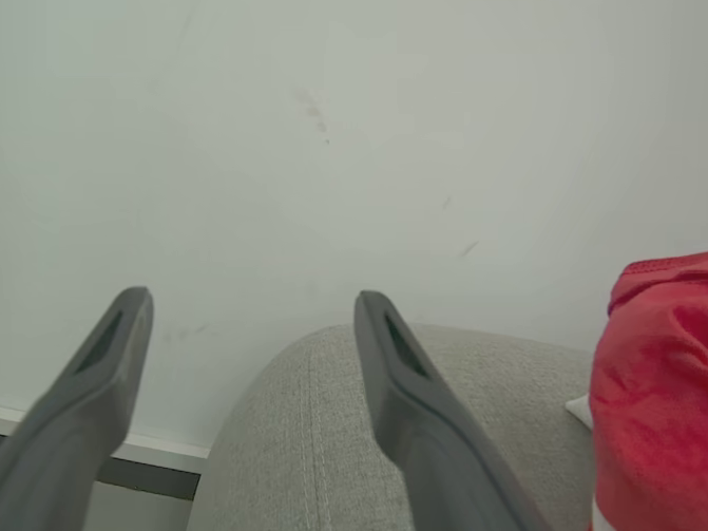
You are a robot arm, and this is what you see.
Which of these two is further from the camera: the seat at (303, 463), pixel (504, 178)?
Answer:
Pixel (504, 178).
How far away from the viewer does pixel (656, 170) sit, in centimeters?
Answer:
46.1 cm.
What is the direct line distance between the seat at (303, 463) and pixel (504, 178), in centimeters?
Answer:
30.9 cm.
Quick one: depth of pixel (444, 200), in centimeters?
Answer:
44.7 cm.
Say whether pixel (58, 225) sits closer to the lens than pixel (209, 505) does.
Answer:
No.
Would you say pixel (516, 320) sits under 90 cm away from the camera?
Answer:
Yes.
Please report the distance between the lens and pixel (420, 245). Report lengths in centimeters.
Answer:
46.1 cm.
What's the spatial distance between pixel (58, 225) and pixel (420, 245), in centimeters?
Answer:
31.2 cm.
